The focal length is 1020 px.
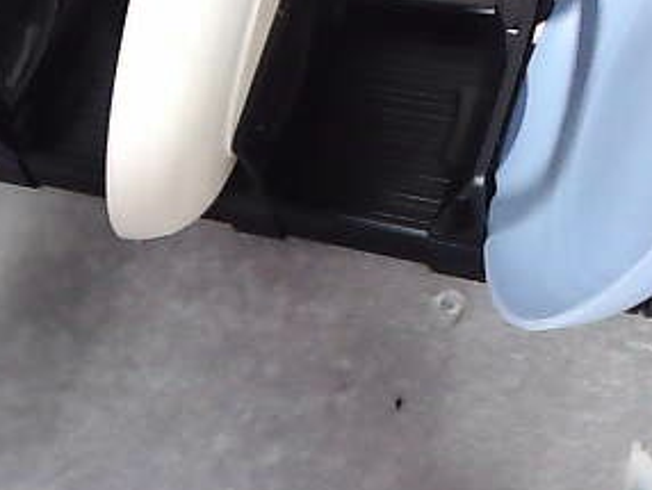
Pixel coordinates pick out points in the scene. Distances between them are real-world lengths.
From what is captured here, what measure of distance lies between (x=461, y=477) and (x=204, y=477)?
10.3 centimetres

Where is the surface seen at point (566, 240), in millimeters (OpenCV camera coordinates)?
(84, -1, 365)

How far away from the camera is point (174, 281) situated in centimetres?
44.3

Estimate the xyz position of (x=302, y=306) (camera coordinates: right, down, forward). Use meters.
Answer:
(-0.010, 0.026, 0.425)

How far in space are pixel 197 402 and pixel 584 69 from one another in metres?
0.204

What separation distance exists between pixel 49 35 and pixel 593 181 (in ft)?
0.843

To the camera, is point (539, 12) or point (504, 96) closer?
point (504, 96)

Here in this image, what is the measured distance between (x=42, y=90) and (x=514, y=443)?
266 mm

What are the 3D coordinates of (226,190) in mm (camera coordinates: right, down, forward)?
(-40, -22, 416)

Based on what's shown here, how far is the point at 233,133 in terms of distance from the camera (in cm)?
36.5

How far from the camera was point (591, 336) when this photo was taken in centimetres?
39.2

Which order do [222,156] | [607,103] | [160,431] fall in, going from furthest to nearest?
[160,431], [607,103], [222,156]

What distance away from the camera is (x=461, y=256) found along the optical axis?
15.65 inches

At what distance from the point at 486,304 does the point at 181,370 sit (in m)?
0.129

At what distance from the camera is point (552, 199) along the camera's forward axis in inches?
15.35

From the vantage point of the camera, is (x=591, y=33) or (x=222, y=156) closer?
(x=222, y=156)

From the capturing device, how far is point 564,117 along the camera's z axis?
408 millimetres

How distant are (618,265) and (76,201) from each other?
277 mm

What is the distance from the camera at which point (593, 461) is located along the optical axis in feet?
1.227

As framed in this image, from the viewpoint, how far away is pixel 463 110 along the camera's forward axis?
0.431 meters

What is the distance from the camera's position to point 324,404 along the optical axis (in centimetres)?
40.7

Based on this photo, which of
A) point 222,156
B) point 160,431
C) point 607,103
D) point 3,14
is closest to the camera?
point 222,156
